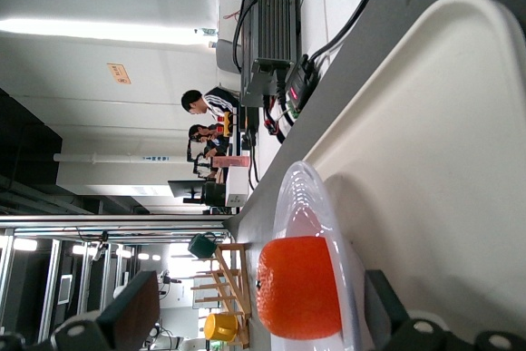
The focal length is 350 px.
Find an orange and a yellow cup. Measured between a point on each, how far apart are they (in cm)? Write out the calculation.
Orange: at (298, 308), depth ≈ 21.6 cm
Yellow cup: at (219, 326), depth ≈ 90.6 cm
Difference across the image ≈ 38.3 cm
Depth difference = 90.6 − 21.6 = 69.0 cm
Total distance = √(difference across the image² + depth difference²) = √(38.3² + 69.0²) = 78.9 cm
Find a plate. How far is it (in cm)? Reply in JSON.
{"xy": [300, 193], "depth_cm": 27.2}
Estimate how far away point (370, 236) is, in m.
0.209
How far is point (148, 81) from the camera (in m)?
3.872
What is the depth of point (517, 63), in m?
0.098
